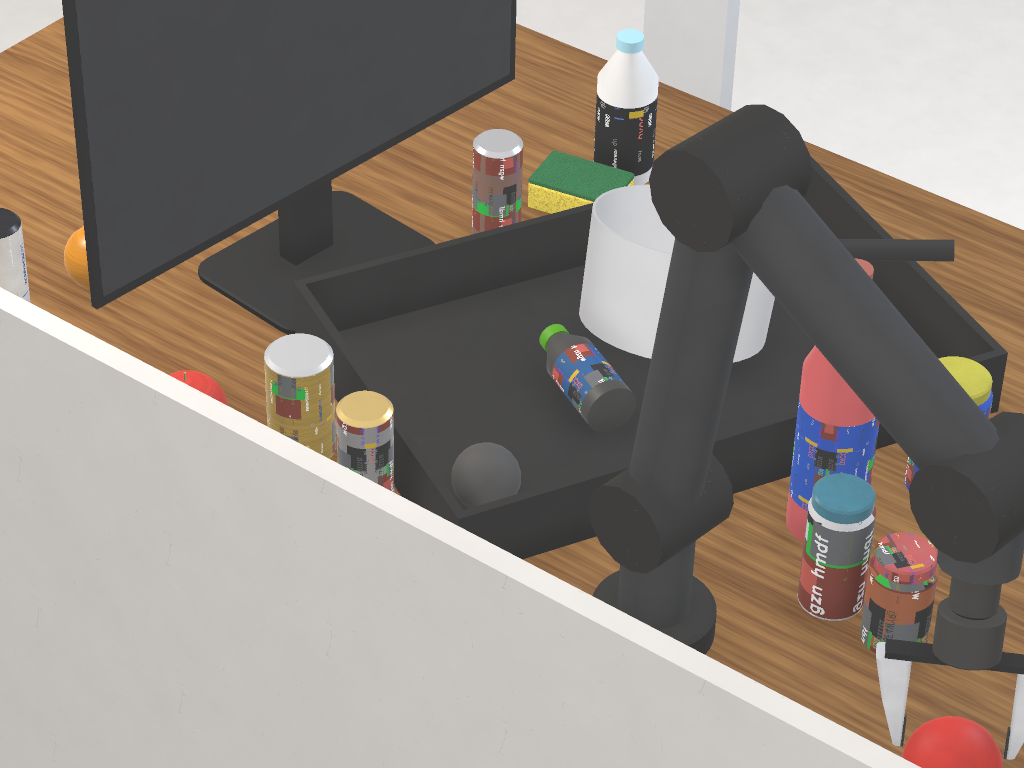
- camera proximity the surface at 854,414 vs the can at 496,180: the surface at 854,414
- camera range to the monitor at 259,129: 2.71 m
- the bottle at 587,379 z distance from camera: 2.65 m
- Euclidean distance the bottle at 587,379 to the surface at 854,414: 0.32 m
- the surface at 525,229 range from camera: 2.82 m
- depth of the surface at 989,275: 2.89 m
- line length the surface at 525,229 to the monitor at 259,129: 0.31 m
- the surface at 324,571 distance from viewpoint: 2.04 m
